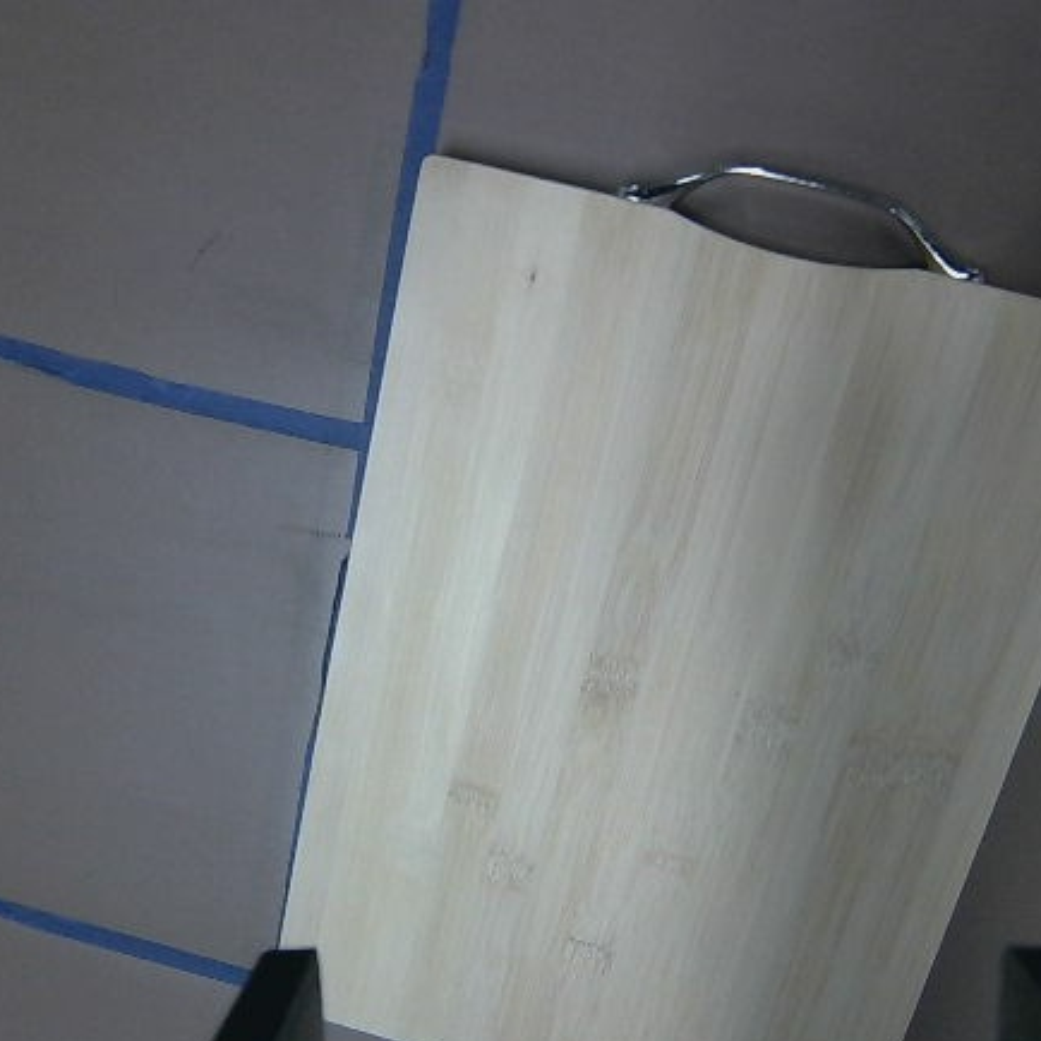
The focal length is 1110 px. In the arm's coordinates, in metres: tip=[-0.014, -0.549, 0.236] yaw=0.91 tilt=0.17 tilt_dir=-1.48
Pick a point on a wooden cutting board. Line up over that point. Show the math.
Wooden cutting board: pixel (727, 533)
Where the gripper would land: (688, 593)
Error right in the picture: about 0.013 m
Error up in the picture: about 0.020 m
Picture right, in the arm's axes = (cos(yaw), sin(yaw)) = (cos(0.91), sin(0.91)) = (0.614, 0.790)
Picture up, in the arm's axes = (-sin(yaw), cos(yaw)) = (-0.790, 0.614)
Move = error right * picture right + error up * picture up = 0.013 * (0.614, 0.790) + 0.020 * (-0.790, 0.614) = (-0.008, 0.023) m
New position = tip + move = (-0.014, -0.549) + (-0.008, 0.023) = (-0.022, -0.526) m
Length of the move = sqrt((-0.008)^2 + 0.023^2) = 0.024 m
Lined up before the move (within 0.02 m)? 0.024 >= 0.02, so no
